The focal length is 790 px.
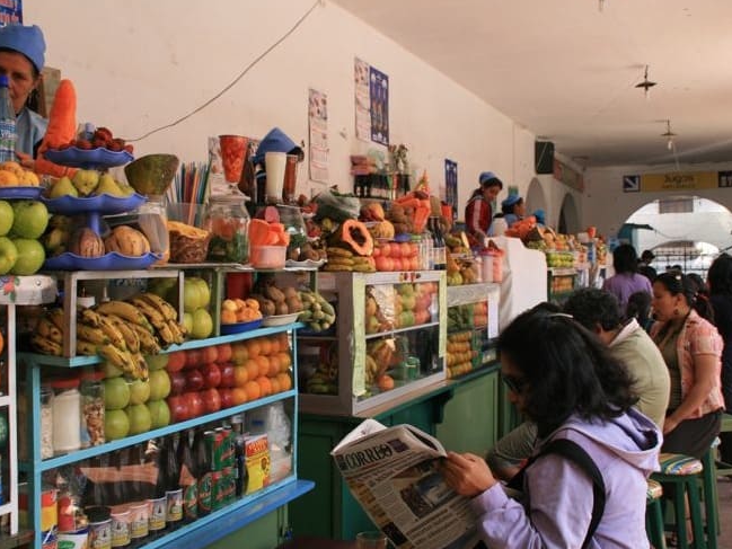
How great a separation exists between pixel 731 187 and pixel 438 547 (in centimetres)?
1656

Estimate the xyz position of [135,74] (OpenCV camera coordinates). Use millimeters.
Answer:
(-1127, -978, 3843)

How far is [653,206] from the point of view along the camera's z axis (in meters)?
22.4

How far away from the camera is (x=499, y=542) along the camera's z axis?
5.95 feet

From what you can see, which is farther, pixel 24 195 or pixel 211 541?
pixel 211 541

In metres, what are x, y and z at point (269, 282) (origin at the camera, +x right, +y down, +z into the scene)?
(-0.36, 0.03, 2.94)

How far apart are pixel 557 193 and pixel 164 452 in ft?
43.1

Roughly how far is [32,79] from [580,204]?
1581 cm

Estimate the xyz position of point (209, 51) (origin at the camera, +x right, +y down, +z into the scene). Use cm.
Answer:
(-87, -124, 438)

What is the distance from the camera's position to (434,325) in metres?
4.49

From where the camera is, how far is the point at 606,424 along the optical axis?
6.20 ft

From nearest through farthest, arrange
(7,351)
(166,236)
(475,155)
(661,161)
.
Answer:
(7,351), (166,236), (475,155), (661,161)

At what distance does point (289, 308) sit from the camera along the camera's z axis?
9.46ft

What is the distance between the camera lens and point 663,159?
16089mm

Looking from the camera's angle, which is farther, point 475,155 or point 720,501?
point 475,155

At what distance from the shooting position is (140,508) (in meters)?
2.23

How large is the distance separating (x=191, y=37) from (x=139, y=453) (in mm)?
2657

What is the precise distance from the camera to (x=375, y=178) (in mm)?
5610

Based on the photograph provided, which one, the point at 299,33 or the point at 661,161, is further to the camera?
the point at 661,161

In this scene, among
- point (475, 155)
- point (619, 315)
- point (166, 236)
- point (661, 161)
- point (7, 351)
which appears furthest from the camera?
point (661, 161)

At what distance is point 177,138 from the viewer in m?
4.15

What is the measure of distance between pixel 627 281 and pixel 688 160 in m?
10.0

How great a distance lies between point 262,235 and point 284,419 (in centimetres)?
71
